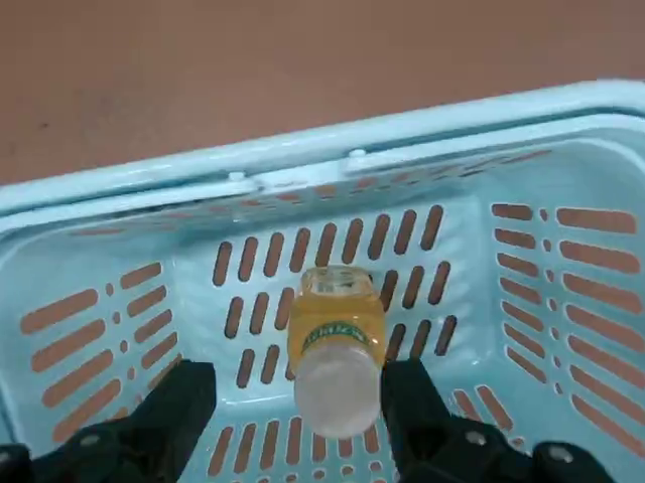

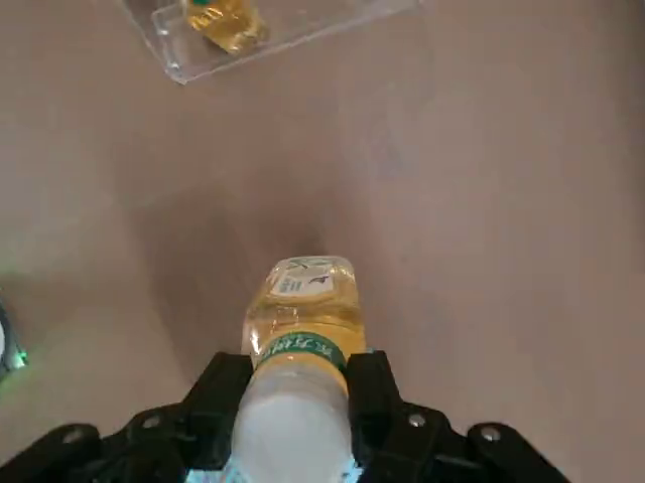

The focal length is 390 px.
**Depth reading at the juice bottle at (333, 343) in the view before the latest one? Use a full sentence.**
The juice bottle at (333, 343) in the view before the latest one has a depth from the camera of 18.8 cm.

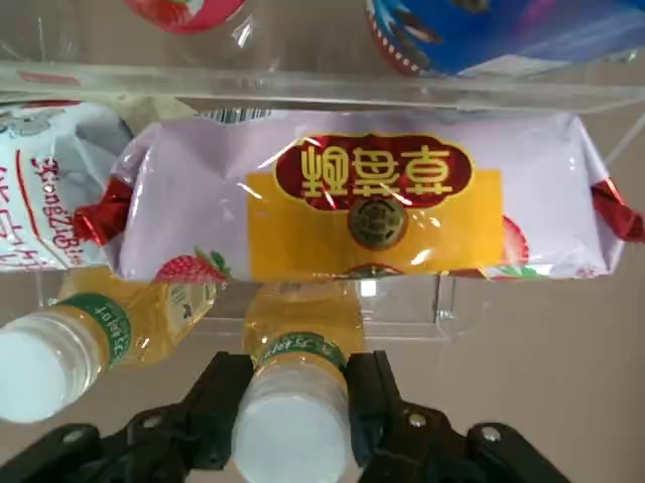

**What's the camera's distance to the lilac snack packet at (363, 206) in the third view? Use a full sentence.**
The camera sees the lilac snack packet at (363, 206) in the third view at a depth of 12.3 cm.

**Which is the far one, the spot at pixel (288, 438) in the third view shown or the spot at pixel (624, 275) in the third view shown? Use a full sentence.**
Between the spot at pixel (288, 438) in the third view shown and the spot at pixel (624, 275) in the third view shown, the one lying at greater depth is the spot at pixel (624, 275) in the third view shown.

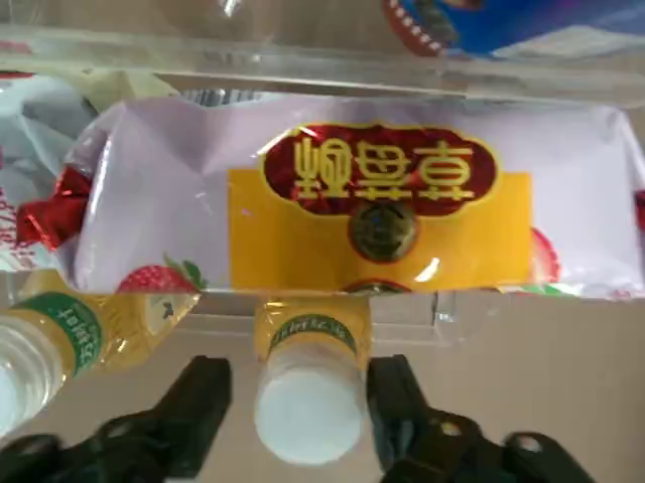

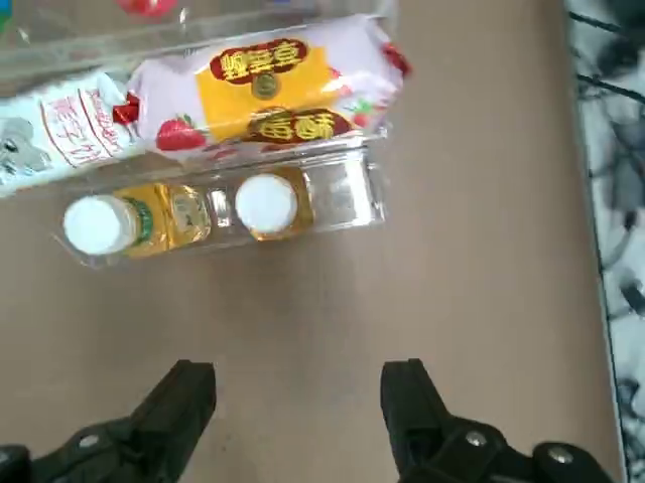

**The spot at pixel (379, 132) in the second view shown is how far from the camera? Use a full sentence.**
Looking through the camera, the spot at pixel (379, 132) in the second view shown is about 47.7 cm away.

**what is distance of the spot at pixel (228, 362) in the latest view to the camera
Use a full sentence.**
The distance between the lens and the spot at pixel (228, 362) in the latest view is 43.9 cm.

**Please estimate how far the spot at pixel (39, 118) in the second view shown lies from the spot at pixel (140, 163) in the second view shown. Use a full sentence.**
The distance of the spot at pixel (39, 118) in the second view shown from the spot at pixel (140, 163) in the second view shown is about 15.4 cm.

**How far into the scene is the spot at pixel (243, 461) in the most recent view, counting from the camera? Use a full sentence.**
In camera coordinates, the spot at pixel (243, 461) in the most recent view has a depth of 45.2 cm.

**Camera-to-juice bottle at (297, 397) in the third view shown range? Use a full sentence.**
Looking through the camera, the juice bottle at (297, 397) in the third view shown is about 10.7 cm away.

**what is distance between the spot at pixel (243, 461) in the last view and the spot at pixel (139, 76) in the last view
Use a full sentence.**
The spot at pixel (243, 461) in the last view and the spot at pixel (139, 76) in the last view are 41.6 cm apart.

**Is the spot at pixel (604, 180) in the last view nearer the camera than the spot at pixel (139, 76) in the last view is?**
no

